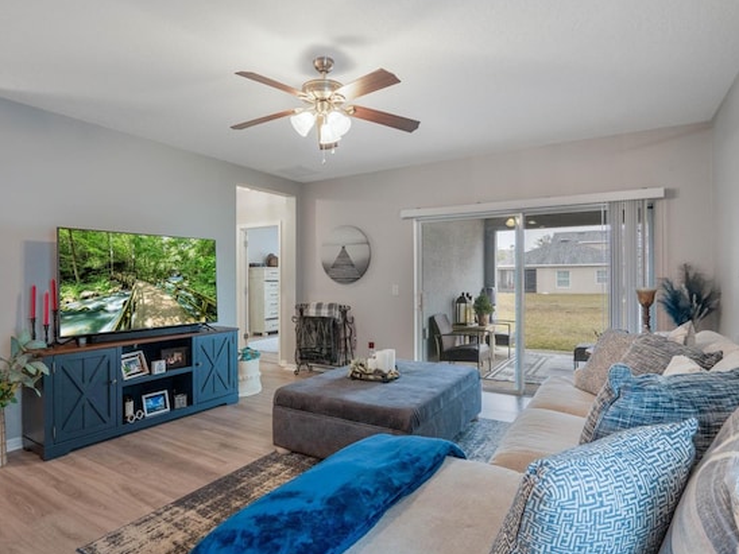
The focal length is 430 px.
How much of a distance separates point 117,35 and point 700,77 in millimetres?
3586

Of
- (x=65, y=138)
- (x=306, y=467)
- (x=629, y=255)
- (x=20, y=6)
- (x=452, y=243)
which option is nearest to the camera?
(x=20, y=6)

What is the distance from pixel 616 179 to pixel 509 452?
321 centimetres

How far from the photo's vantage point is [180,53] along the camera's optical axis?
2.44 m

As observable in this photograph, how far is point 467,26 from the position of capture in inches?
87.9

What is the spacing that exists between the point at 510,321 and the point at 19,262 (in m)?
4.49

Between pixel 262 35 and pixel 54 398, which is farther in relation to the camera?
pixel 54 398

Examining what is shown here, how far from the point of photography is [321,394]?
9.62 ft

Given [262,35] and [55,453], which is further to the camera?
[55,453]

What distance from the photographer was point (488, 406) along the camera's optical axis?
13.6 feet

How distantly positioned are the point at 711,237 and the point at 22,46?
5131mm

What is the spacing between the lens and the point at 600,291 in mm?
4201

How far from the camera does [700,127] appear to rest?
147 inches

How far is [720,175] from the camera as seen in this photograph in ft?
11.1

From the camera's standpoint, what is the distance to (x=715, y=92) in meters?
3.11

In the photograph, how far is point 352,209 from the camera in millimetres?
5519

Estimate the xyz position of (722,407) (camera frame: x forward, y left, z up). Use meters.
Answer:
(1.16, -0.93, -0.35)

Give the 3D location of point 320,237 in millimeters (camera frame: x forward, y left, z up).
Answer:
(5787, 676, 532)

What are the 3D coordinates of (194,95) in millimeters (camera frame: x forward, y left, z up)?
(3007, 1251, 1301)

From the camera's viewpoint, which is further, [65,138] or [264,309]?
[264,309]

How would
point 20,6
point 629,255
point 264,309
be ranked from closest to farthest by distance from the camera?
point 20,6 < point 629,255 < point 264,309

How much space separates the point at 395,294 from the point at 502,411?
1.86m

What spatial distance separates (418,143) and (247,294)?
15.7ft
